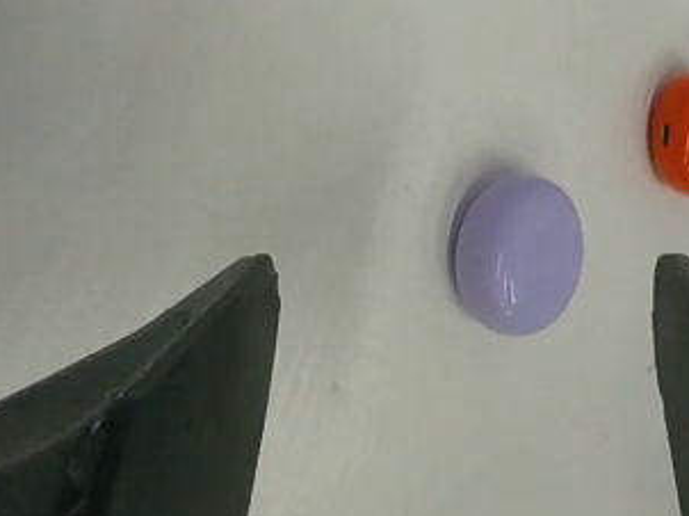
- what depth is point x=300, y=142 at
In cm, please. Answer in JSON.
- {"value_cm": 22.3}
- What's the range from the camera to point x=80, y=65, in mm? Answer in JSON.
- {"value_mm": 185}
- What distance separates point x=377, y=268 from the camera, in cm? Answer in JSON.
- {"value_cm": 24.6}
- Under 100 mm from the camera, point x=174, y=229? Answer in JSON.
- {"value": false}
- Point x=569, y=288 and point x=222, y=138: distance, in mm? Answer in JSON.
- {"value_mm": 126}
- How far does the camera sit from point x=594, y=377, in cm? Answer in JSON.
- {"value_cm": 32.3}
